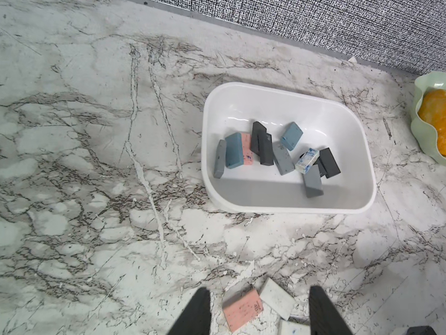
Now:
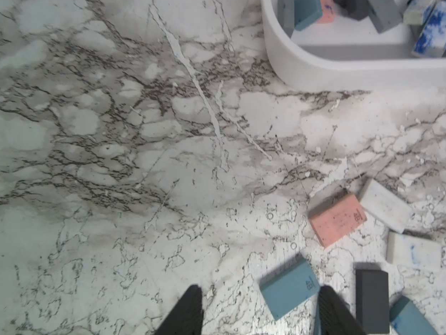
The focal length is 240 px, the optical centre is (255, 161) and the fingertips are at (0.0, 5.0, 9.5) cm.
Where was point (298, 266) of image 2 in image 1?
out of view
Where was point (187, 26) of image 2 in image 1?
[151, 158]
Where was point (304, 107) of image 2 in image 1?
[227, 222]
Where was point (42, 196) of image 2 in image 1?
[1, 287]
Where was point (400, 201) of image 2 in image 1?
[287, 295]
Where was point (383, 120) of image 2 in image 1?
[281, 234]
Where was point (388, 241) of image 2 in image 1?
[279, 327]
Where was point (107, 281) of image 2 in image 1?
out of view
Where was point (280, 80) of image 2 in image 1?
[212, 203]
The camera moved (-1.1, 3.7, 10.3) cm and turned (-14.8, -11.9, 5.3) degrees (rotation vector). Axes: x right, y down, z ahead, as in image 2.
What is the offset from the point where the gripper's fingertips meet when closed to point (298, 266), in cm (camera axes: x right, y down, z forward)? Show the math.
In image 1: out of view, so can't triangulate
Depth by eye ≈ 18.9 cm
Right of the camera ≈ 3.3 cm
Down from the camera ≈ 7.7 cm
Offset = (right, down, depth) - fingertips = (3.3, 7.7, 18.9) - (0.0, 5.0, 9.5) = (3.3, 2.7, 9.4) cm
If I closed now, would that point be between the fingertips? no
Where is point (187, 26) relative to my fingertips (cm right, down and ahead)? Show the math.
In image 1: (151, 158)
Lens distortion: small, but non-square pixels can throw off triangulation
Depth by eye ≈ 21.2 cm
Right of the camera ≈ -6.1 cm
Down from the camera ≈ -11.2 cm
Offset = (right, down, depth) - fingertips = (-6.1, -11.2, 21.2) - (0.0, 5.0, 9.5) = (-6.1, -16.2, 11.7) cm
If I closed now, would that point be between the fingertips? no
